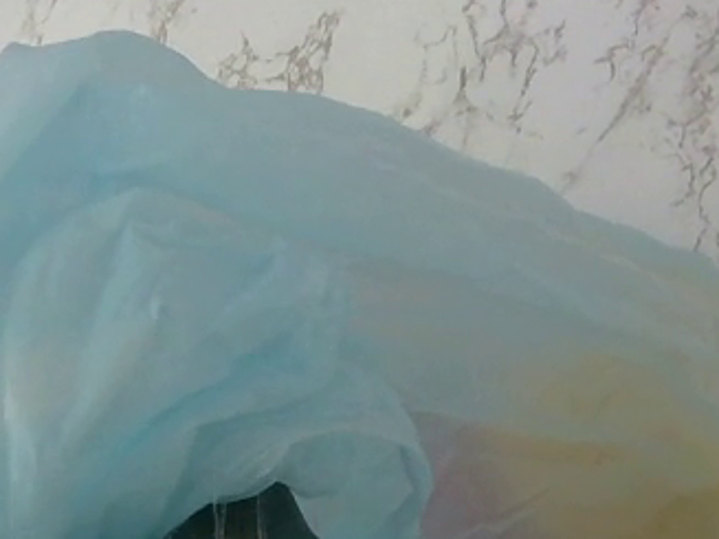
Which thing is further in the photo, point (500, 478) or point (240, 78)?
point (240, 78)

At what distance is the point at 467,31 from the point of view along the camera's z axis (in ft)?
1.318

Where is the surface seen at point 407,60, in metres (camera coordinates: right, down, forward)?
(0.021, -0.094, 0.408)

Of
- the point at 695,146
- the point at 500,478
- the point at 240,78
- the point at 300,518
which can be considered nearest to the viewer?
the point at 300,518

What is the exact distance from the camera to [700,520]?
0.282 meters

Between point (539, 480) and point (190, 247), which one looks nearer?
point (190, 247)

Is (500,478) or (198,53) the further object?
(198,53)

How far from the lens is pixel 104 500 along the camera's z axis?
0.375 feet

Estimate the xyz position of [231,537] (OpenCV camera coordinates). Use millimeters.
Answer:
(-15, 32, 101)

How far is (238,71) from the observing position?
0.446 meters

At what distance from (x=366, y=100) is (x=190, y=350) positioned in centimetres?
29.5

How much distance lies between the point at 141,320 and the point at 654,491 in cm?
21.4

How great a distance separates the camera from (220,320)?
5.27 inches

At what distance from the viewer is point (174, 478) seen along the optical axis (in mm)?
121

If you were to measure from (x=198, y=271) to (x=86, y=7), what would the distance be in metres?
0.434

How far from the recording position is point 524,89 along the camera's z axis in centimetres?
37.9

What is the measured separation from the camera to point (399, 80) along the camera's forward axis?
405 millimetres

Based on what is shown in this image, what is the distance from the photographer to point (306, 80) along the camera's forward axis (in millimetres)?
427

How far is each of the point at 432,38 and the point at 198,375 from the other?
0.309 metres

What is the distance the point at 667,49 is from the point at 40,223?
0.295m

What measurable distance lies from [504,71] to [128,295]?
289mm

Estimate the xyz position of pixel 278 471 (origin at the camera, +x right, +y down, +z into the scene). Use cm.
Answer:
(-1.3, 3.1, 13.0)

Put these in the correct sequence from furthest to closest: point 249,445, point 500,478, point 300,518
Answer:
1. point 500,478
2. point 249,445
3. point 300,518
